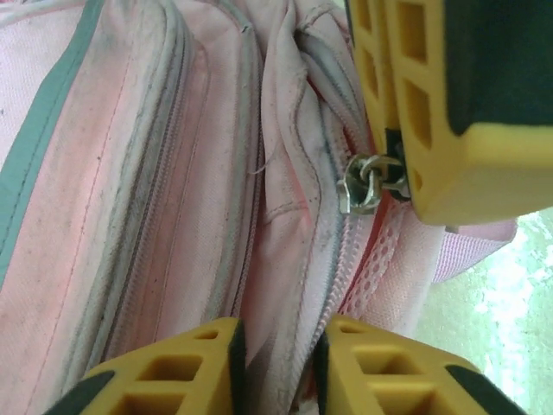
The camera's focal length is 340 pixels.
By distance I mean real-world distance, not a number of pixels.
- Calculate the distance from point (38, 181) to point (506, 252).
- Approximately 22.2 centimetres.
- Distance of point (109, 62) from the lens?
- Approximately 14.8 centimetres.
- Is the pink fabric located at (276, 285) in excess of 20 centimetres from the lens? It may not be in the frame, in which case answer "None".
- No.
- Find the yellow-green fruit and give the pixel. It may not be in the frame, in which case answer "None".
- None
